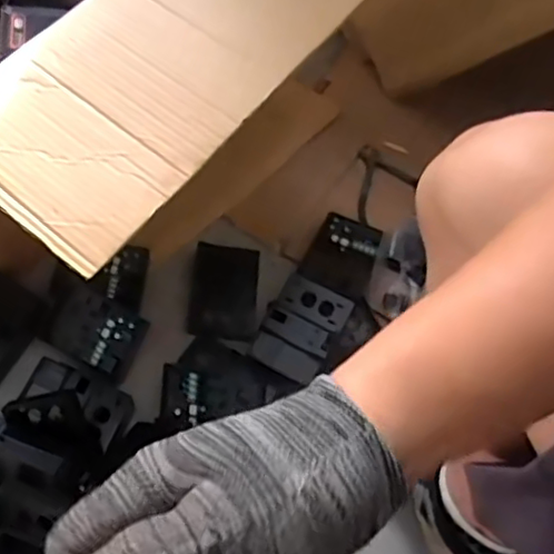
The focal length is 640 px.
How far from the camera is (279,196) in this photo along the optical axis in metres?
0.925

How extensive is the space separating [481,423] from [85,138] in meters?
0.410

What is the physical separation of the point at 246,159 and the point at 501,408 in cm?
74.9

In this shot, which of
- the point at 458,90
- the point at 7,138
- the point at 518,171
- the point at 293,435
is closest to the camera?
the point at 293,435

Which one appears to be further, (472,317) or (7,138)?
(7,138)

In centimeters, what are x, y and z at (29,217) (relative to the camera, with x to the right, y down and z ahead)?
(-21.1, -5.0, 51.7)

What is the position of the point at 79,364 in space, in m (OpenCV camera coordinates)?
(-0.240, 0.106, 0.766)

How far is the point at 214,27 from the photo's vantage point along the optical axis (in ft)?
2.055

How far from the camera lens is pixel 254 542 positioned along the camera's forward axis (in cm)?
23.1

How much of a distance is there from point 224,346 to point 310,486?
58.7cm

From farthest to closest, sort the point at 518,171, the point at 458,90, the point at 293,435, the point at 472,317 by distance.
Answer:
1. the point at 458,90
2. the point at 518,171
3. the point at 472,317
4. the point at 293,435

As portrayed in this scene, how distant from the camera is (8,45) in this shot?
0.909 meters

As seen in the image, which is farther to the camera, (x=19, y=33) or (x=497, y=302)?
(x=19, y=33)

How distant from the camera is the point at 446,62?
0.884 meters

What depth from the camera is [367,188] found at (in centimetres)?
93.9

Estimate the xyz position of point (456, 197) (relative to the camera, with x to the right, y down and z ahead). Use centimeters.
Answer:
(10.8, -5.1, 41.7)

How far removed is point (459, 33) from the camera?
0.823 metres

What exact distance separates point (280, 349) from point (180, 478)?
547 millimetres

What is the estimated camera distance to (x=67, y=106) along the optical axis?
1.865ft

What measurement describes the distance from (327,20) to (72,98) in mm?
273

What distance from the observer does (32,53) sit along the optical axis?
57.9 cm

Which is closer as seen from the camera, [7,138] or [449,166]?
[449,166]

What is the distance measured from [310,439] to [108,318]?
1.894ft
